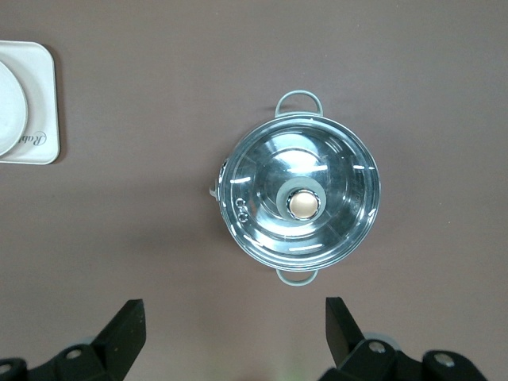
<question>Is the pot near column 300, row 199 slimmer than 5 inches? Answer in JSON.</question>
<answer>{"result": false}</answer>
<question>right or left: where does the pot near column 300, row 199 have to go to get to the tray near column 35, row 120? Answer in JSON.</question>
<answer>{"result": "left"}</answer>
<question>Which direction in the image, down or up, should the pot near column 300, row 199 be moved toward the tray near column 35, row 120? Answer in JSON.</question>
<answer>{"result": "up"}</answer>
